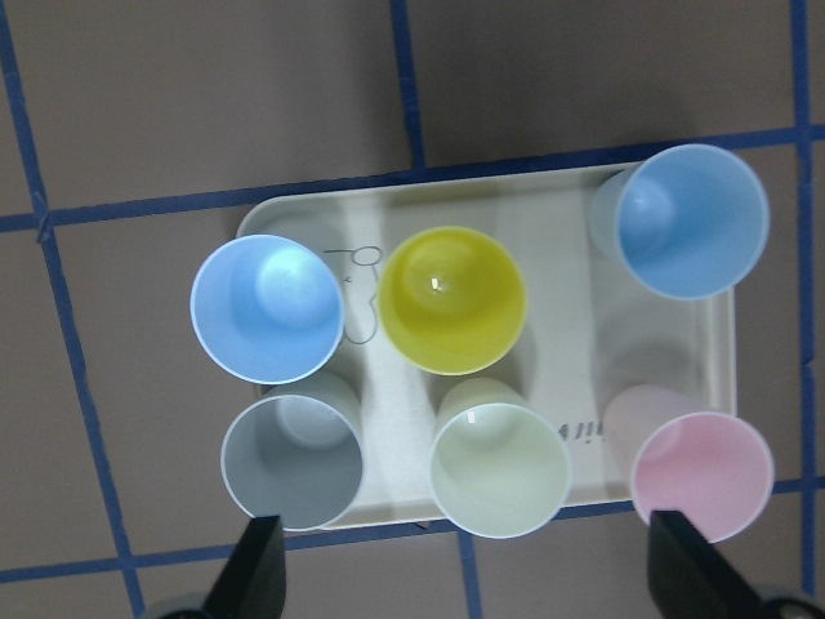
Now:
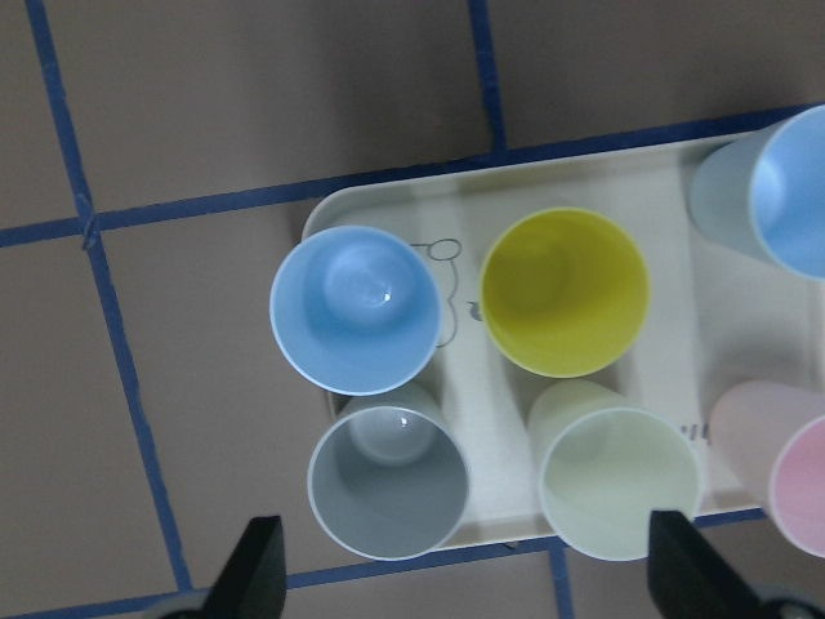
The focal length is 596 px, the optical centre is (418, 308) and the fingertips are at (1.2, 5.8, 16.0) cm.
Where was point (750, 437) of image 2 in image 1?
[627, 435]
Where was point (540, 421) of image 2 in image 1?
[443, 413]
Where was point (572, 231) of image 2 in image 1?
[469, 245]
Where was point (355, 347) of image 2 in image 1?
[277, 341]
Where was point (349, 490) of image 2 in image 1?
[268, 469]
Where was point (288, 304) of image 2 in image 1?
[211, 301]
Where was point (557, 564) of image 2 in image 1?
[465, 544]
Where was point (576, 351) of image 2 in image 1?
[465, 352]
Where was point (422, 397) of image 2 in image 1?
[341, 388]
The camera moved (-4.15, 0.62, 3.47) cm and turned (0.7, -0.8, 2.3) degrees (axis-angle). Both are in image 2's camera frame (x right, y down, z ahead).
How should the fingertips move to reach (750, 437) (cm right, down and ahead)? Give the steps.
In image 1: (627, 435)
Lens distortion: small
Without the rotation = (627, 435) rotated by (-0.7, 0.8, -2.3) degrees = (642, 435)
Disparity in x = 642 − 750 = -108 px
Pixels from centre = 642 − 418 = 224 px
Depth = (focal length × move right − pixels from centre × move ahead) ÷ disparity = (596 × (-4.15) − 224 × 3.47) ÷ (-108) = (-2473.4 − 777.28) ÷ (-108) = -3250.68 ÷ (-108) = 30.1 cm
Right of the camera = (x − centre x) × depth ÷ focal length = (750 − 418) × 30.1 ÷ 596 = 16.8 cm
Down from the camera = (y − centre y) × depth ÷ focal length = (437 − 308) × 30.1 ÷ 596 = 6.5 cm
From the fingertips = (right, down, depth) − fingertips = (16.8, 6.5, 30.1) − (1.2, 5.8, 16.0) = (15.6, 0.7, 14.1) cm
If I closed now, would that point be between the fingertips? no
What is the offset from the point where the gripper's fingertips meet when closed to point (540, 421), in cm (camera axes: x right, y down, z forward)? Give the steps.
In image 1: (443, 413)
Lens distortion: small
Without the rotation = (443, 413) rotated by (-0.7, 0.8, -2.3) degrees = (456, 419)
Disparity in x = 456 − 540 = -84 px
Pixels from centre = 456 − 418 = 38 px
Depth = (focal length × move right − pixels from centre × move ahead) ÷ disparity = (596 × (-4.15) − 38 × 3.47) ÷ (-84) = (-2473.4 − 131.86) ÷ (-84) = -2605.26 ÷ (-84) = 31.0 cm
Right of the camera = (x − centre x) × depth ÷ focal length = (540 − 418) × 31.0 ÷ 596 = 6.3 cm
Down from the camera = (y − centre y) × depth ÷ focal length = (421 − 308) × 31.0 ÷ 596 = 5.9 cm
From the fingertips = (right, down, depth) − fingertips = (6.3, 5.9, 31.0) − (1.2, 5.8, 16.0) = (5.1, 0.1, 15.0) cm
If I closed now, would that point be between the fingertips? no
